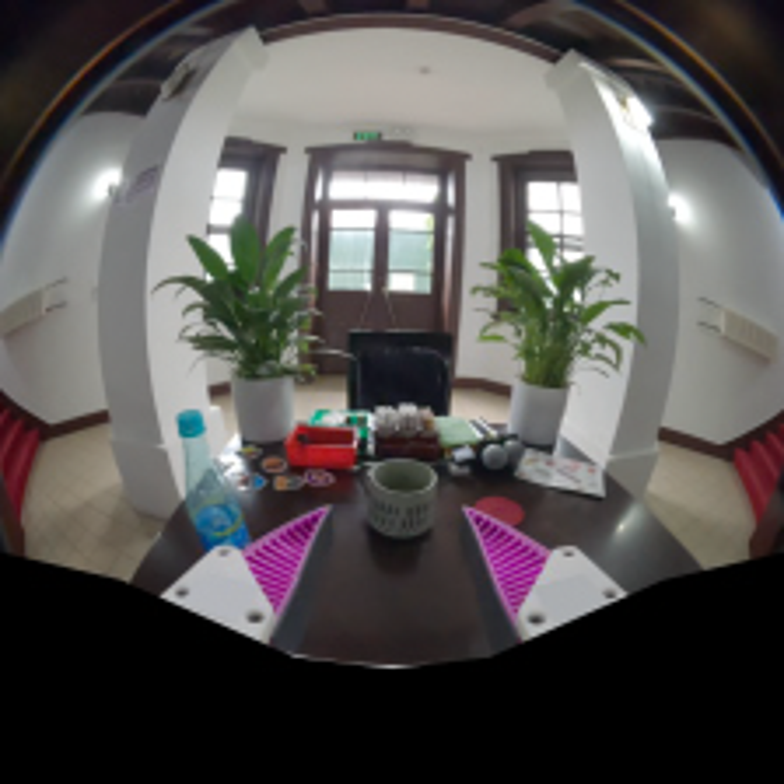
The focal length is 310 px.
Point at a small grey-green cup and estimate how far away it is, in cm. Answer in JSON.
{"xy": [404, 498], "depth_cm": 38.2}
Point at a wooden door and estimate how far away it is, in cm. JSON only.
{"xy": [379, 246], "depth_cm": 340.9}
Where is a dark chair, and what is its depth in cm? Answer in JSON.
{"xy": [400, 372], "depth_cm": 113.4}
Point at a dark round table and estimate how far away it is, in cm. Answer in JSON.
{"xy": [386, 596], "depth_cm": 31.7}
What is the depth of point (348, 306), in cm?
363.7
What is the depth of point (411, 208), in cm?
325.2
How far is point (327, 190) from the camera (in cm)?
309.5
